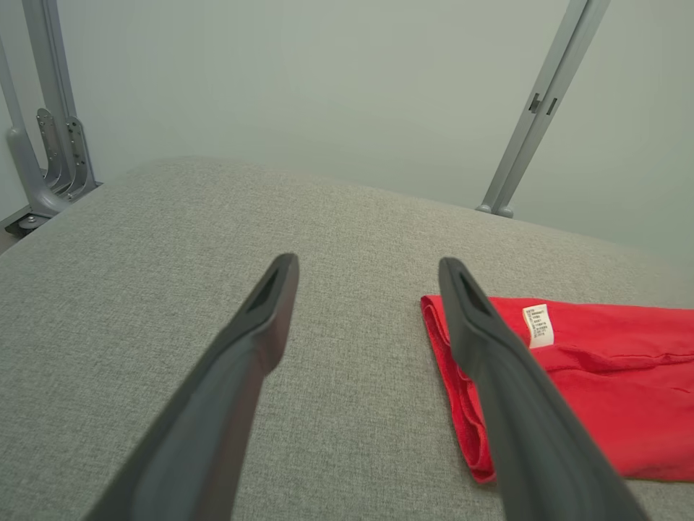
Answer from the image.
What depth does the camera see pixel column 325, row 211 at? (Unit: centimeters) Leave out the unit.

40.1

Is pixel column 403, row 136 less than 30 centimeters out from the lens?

No.

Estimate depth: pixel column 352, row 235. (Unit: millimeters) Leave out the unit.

370

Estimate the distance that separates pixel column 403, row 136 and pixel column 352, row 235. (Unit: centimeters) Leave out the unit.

44.7

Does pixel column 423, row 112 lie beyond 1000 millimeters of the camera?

No.

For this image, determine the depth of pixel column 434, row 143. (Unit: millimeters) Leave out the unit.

738

